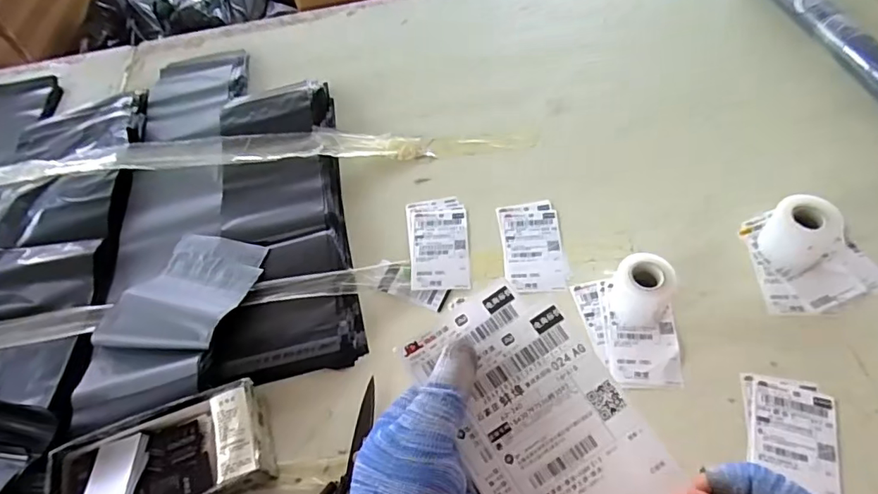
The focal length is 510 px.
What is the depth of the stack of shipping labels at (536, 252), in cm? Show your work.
Opposite edges: (525, 203), (540, 292)
Actual span ≈ 12.5 cm
Span in pixels = √((540 - 525)² + (292 - 203)²) = 90 px
Depth = focal length · actual span / span in pixels = 510 · 12.5 / 90 = 70.8 cm
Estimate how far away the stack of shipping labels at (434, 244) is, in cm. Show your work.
Opposite edges: (438, 199), (438, 289)
Actual span ≈ 12.8 cm
Span in pixels = 289 - 199 = 90 px
Depth = focal length · actual span / span in pixels = 510 · 12.8 / 90 = 72.5 cm
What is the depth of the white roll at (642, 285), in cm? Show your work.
Opposite edges: (642, 252), (642, 327)
Actual span ≈ 8.8 cm
Span in pixels = 327 - 252 = 75 px
Depth = focal length · actual span / span in pixels = 510 · 8.8 / 75 = 59.8 cm
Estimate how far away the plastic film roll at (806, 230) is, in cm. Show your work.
Opposite edges: (764, 257), (835, 206)
Actual span ≈ 10.9 cm
Span in pixels = √((835 - 764)² + (257 - 206)²) = 87 px
Depth = focal length · actual span / span in pixels = 510 · 10.9 / 87 = 63.9 cm
